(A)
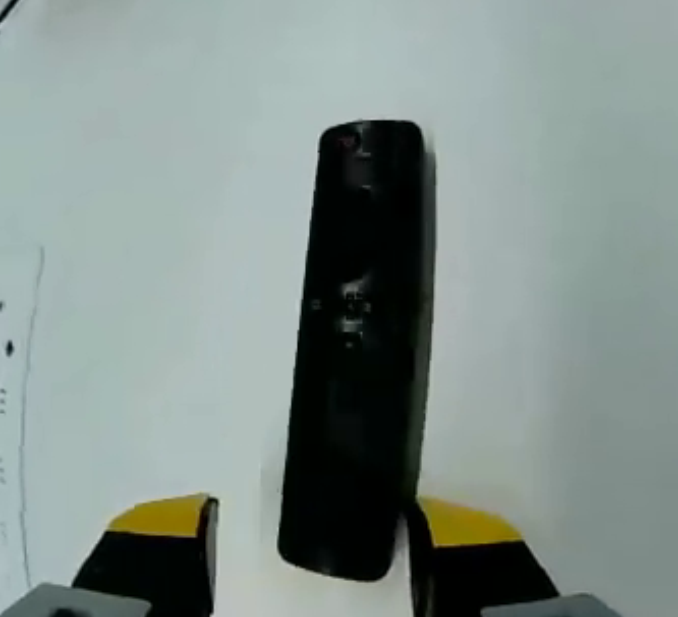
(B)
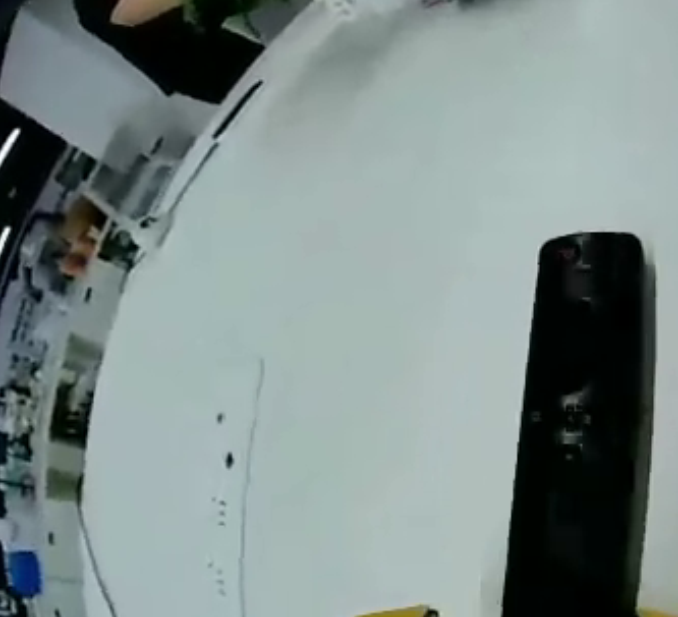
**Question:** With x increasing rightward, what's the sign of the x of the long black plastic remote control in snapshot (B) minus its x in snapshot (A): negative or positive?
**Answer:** positive

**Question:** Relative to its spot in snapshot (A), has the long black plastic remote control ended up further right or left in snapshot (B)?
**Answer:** right

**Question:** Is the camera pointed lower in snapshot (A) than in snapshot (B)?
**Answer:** yes

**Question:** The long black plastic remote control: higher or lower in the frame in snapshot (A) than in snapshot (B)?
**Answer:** higher

